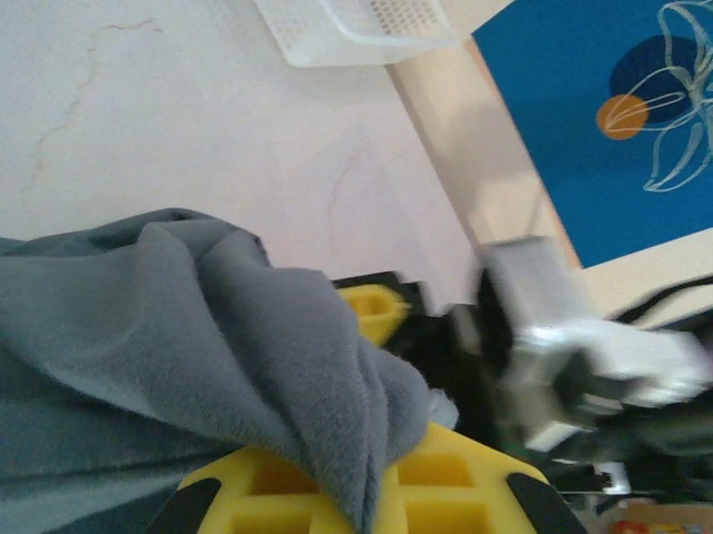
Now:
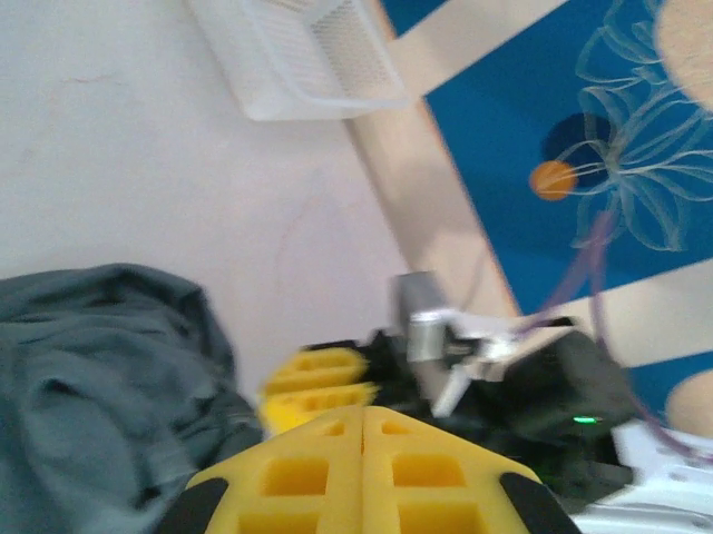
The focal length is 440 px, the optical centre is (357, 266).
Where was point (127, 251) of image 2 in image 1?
[178, 206]
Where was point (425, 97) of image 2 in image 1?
[472, 35]
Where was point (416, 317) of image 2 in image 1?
moved
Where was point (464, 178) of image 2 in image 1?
[519, 121]
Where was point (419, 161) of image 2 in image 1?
[469, 106]
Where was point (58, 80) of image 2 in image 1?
[95, 27]
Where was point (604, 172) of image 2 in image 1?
[687, 103]
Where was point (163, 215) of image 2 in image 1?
[211, 167]
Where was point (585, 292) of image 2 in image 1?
[657, 239]
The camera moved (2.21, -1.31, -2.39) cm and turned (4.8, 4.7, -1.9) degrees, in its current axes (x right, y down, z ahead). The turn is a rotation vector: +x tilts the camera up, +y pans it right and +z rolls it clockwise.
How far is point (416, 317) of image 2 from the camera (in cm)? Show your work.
Match in image 1: it moved, so can't triangulate
Depth by eye ≈ 23.6 cm
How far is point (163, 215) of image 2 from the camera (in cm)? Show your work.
Match in image 1: (211, 167)
Lens distortion: small
With the camera's turn undone = (211, 167) rotated by (-4.8, -4.7, 1.9) degrees = (175, 197)
Disparity in y = 197 - 215 = -18 px
Pixels from centre = 197 - 266 = -69 px
Depth = (focal length × move down - pixels from centre × move ahead) / disparity = (440 × (-1.31) - (-69) × (-2.39)) / (-18) = (-576.4 - 164.91) / (-18) = -741.31 / (-18) = 41.2 cm
